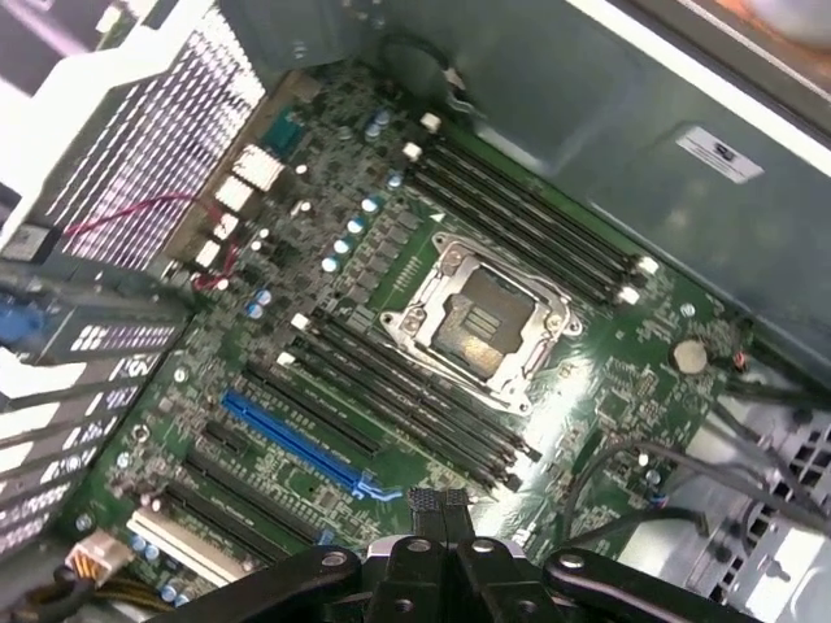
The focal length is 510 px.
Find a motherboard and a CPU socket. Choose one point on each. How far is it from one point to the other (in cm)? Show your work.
Motherboard: at (425, 321), depth ≈ 29.3 cm
CPU socket: at (483, 323), depth ≈ 29.9 cm
Difference in the image plane ≈ 3.4 cm
Depth difference = 29.9 − 29.3 = 0.6 cm
Straight-line distance = √(difference in the image plane² + depth difference²) = √(3.4² + 0.6²) = 3.5 cm
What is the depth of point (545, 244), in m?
0.300
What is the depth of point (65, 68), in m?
0.148
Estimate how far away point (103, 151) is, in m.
0.183
